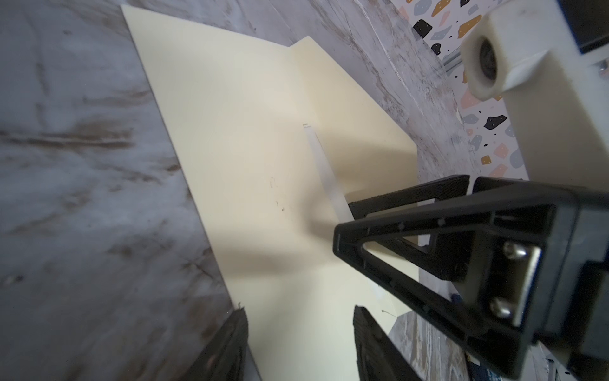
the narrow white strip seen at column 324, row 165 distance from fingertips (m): 0.100
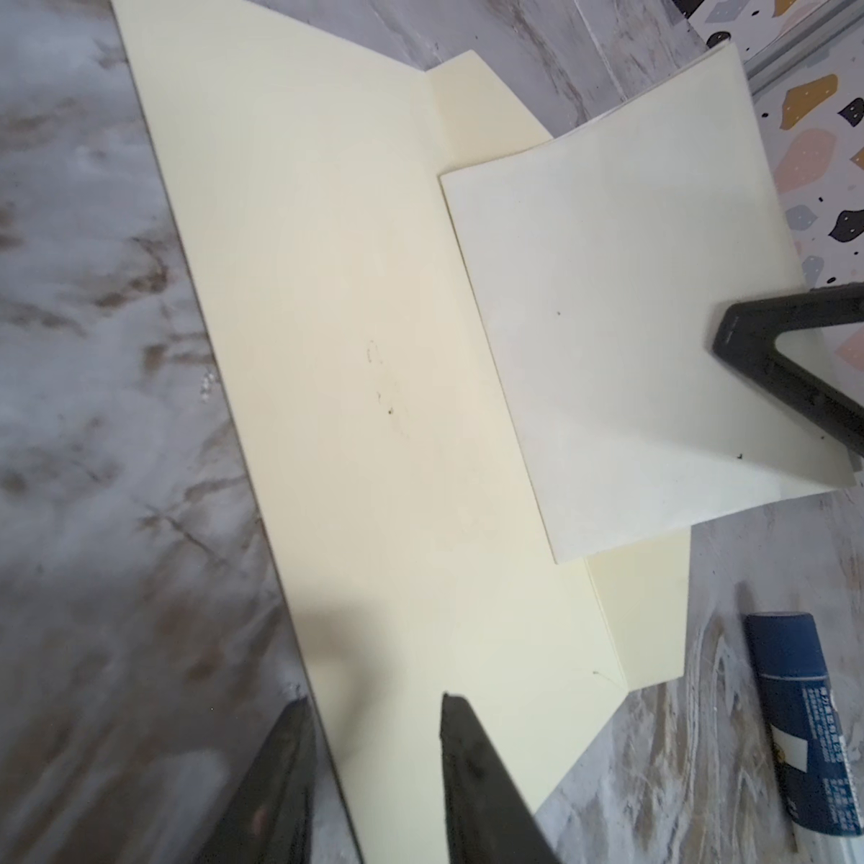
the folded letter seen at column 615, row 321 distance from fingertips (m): 0.140
